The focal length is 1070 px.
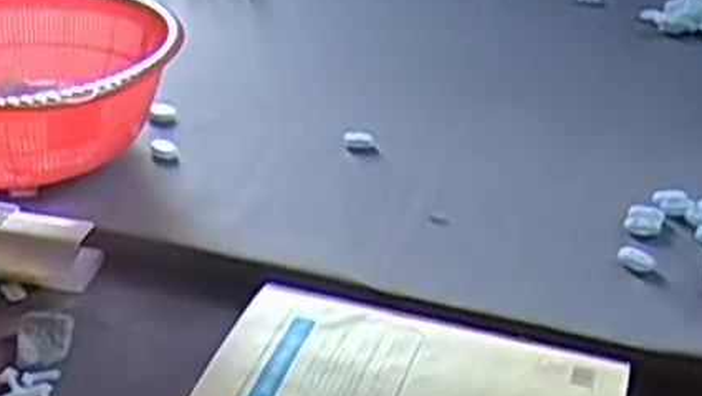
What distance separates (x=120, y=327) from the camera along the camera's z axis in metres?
0.616

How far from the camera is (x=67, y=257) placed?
25.43 inches

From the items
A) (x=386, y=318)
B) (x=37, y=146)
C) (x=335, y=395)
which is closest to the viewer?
(x=335, y=395)

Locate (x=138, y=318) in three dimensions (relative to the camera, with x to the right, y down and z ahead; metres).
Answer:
(-0.125, 0.071, 0.621)

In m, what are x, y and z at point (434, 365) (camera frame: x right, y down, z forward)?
(0.043, 0.087, 0.560)

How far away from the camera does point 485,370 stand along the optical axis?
56.3 cm

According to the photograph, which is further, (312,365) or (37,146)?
(37,146)

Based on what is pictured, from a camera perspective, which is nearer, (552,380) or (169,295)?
(552,380)

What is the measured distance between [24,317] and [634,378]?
1.130 ft

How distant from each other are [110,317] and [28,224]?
0.083 m

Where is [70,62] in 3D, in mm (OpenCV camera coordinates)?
(-228, -110, 855)

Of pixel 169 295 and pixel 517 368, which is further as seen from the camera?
pixel 169 295

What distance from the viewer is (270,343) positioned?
585 mm

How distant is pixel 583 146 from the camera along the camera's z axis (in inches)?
41.82

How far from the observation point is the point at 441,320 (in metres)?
0.612

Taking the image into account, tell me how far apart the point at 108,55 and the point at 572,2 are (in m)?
0.552

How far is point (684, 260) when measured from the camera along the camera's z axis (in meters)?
0.670

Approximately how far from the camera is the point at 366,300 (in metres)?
0.630

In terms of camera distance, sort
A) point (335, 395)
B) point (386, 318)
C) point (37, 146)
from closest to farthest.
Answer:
point (335, 395)
point (386, 318)
point (37, 146)

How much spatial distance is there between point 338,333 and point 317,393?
0.178ft

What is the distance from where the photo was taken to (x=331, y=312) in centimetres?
61.2

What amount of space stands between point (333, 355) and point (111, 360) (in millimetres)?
125

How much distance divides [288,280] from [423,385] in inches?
5.15
